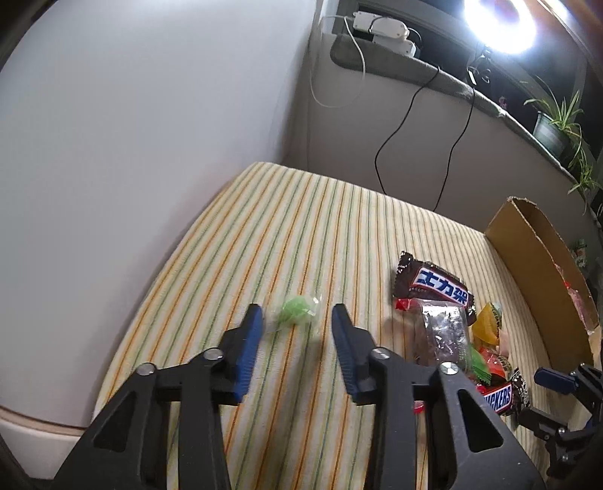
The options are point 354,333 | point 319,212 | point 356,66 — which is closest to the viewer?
point 354,333

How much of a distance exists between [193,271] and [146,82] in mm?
121

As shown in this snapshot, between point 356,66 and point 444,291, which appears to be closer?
point 444,291

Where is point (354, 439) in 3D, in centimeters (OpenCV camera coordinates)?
(2.9, 9.6, 8.6)

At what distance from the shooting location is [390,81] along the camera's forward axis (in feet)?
1.180

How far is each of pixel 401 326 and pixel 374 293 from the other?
0.029 m

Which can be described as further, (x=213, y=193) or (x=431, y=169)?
(x=431, y=169)

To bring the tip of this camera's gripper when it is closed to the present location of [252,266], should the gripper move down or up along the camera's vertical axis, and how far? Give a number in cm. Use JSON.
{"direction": "up", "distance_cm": 2.5}

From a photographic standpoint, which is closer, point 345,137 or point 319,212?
point 319,212

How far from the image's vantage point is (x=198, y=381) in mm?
62

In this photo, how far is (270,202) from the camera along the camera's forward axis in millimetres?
193

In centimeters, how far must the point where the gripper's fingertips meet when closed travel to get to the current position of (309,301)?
1.0

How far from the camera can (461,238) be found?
0.214m

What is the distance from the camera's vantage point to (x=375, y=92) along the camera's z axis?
385 mm

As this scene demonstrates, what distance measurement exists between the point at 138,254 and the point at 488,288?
0.304 metres

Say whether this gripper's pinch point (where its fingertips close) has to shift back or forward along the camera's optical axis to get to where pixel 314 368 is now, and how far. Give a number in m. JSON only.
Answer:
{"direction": "back", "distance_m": 0.019}

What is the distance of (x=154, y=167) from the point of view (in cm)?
12.3

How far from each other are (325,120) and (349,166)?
12.6 centimetres

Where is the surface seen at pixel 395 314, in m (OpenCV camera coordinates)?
(0.066, 0.043, 0.141)

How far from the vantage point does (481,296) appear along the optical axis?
0.537ft

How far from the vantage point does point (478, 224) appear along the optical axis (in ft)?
1.756

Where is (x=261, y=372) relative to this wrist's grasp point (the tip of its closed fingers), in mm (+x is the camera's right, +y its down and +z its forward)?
(-18, 28, -25)

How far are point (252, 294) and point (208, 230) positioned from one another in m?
0.063

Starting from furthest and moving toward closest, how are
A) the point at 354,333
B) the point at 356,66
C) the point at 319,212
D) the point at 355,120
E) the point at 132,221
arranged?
the point at 355,120, the point at 356,66, the point at 319,212, the point at 132,221, the point at 354,333

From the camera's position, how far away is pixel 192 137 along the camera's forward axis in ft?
0.503

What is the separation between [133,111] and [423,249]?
0.239 meters

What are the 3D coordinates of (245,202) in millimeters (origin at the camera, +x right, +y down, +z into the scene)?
(-43, -41, 188)
